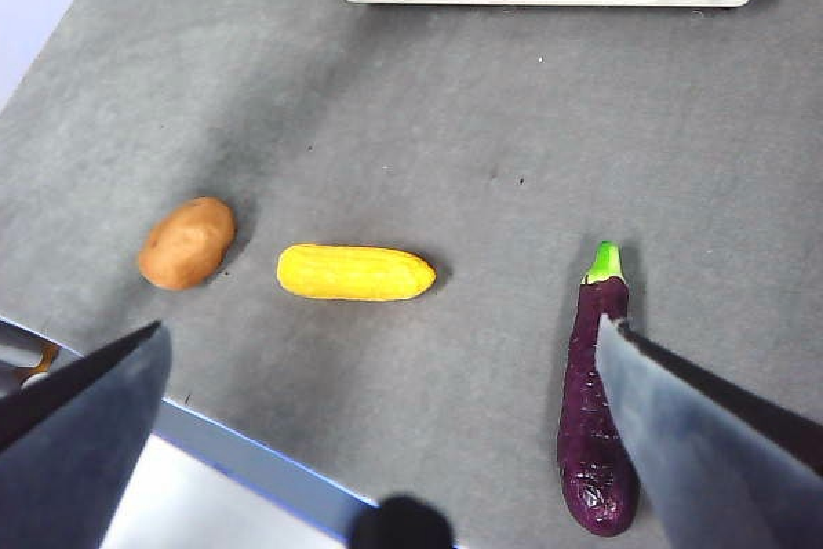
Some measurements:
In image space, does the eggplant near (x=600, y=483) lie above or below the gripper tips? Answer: below
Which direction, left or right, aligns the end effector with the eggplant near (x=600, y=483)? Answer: right
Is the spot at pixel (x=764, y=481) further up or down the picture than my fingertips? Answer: down
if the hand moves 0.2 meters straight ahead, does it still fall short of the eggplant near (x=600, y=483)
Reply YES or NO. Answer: NO
